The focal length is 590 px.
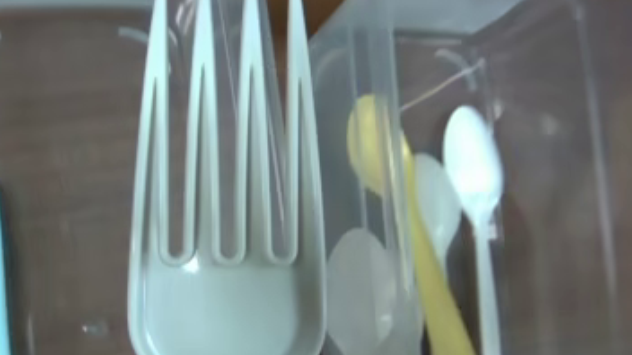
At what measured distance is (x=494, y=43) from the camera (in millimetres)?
360

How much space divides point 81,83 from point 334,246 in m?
0.149

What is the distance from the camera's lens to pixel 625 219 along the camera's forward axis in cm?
38.4

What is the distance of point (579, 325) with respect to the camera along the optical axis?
36.0cm

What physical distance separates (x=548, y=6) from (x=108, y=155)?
224mm

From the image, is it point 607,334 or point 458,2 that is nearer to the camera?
point 458,2

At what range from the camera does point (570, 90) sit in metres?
0.380

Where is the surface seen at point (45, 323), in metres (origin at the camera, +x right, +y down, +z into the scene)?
(-0.122, 0.066, 0.246)

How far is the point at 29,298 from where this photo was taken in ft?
0.803

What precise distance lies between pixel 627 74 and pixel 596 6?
3.4cm

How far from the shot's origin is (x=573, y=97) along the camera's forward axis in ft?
1.248

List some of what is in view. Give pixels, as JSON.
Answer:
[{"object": "white fork", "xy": [223, 246]}]

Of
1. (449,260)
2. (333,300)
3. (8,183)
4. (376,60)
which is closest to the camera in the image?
(376,60)

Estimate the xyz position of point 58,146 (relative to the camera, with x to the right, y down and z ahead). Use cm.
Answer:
(-12.0, -1.5, 25.9)

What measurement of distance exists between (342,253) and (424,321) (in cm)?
5.9

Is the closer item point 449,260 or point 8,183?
point 8,183

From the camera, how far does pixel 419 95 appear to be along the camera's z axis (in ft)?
1.105

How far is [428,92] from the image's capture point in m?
0.340
